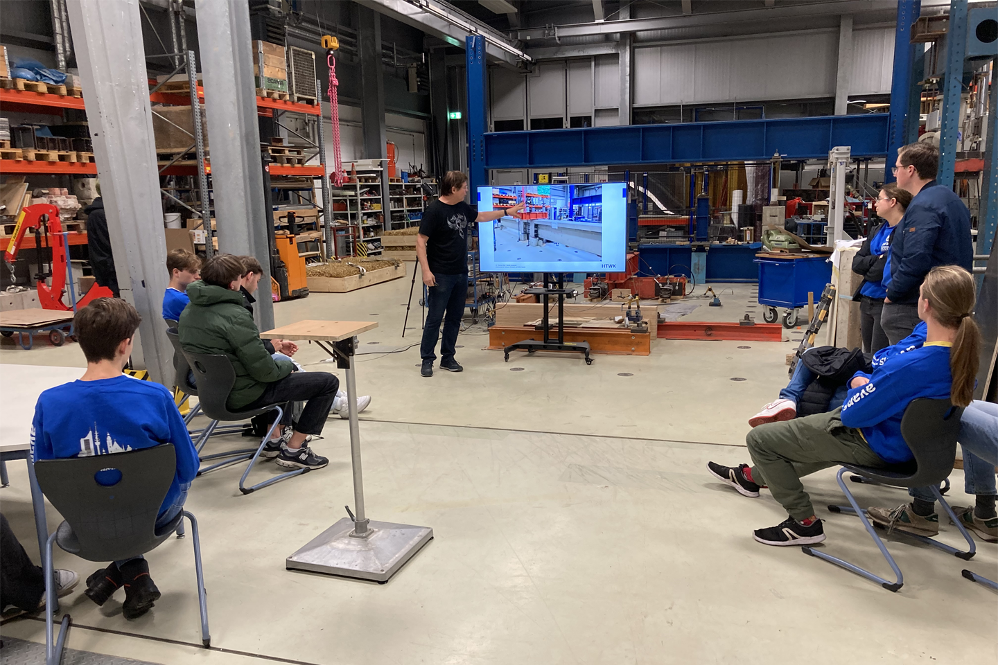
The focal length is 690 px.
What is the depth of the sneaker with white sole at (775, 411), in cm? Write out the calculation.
Edge pixels: (748, 421), (796, 411)
Real span ≈ 25.1 cm
Apparent span = √((796 − 748)² + (421 − 411)²) = 49 px
Depth = focal length × real span / apparent span = 690 × 25.1 / 49 = 353.4 cm
